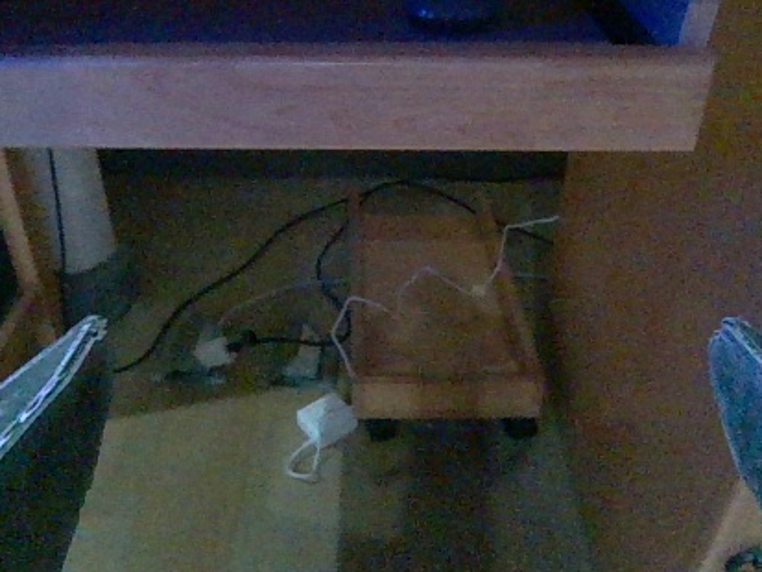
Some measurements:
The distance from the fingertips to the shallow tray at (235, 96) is 260 millimetres.
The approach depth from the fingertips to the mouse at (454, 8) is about 269 millimetres.
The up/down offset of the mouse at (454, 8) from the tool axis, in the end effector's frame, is 34 millimetres down.
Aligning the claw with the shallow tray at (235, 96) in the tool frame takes 61 millimetres to the left and 69 millimetres down.
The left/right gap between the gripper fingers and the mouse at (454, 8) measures 43 millimetres to the right.
